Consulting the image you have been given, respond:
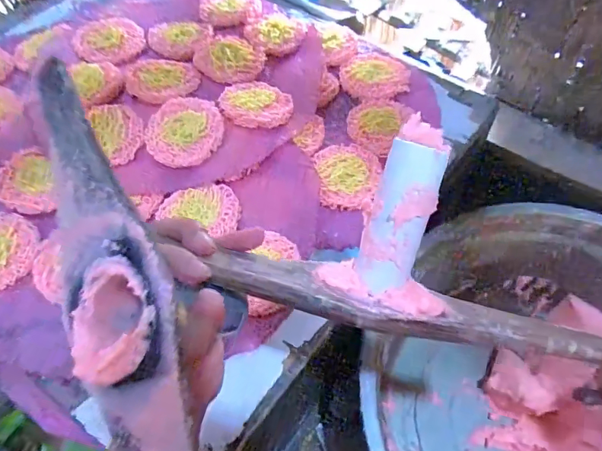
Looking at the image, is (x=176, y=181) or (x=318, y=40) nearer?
(x=176, y=181)

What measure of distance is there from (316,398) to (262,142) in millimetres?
312

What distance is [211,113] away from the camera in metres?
0.48

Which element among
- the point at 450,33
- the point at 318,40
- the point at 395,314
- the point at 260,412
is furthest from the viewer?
the point at 450,33

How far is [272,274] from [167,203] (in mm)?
228

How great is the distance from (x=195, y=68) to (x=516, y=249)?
45.2 cm

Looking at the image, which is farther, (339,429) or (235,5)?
(235,5)

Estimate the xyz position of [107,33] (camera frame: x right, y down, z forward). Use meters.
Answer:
(-0.232, -0.231, 0.560)

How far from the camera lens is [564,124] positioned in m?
0.70

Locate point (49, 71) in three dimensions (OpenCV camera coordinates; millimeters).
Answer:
(-298, -182, 552)

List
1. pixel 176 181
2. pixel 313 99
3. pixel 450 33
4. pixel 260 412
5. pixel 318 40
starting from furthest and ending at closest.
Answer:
pixel 450 33
pixel 318 40
pixel 313 99
pixel 176 181
pixel 260 412

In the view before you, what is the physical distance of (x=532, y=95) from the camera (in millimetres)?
710

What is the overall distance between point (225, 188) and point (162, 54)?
0.22m

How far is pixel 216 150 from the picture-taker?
47.0cm

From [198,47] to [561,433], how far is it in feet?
2.03

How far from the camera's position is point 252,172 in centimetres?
46.2

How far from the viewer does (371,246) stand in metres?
0.26

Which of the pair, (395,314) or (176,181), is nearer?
(395,314)

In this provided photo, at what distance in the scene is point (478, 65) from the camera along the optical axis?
2.666 ft

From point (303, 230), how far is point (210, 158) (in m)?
0.12

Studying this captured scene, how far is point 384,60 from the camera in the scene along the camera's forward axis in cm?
57.1

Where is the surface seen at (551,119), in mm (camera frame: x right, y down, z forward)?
(389, -166, 711)

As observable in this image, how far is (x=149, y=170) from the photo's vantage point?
1.522ft
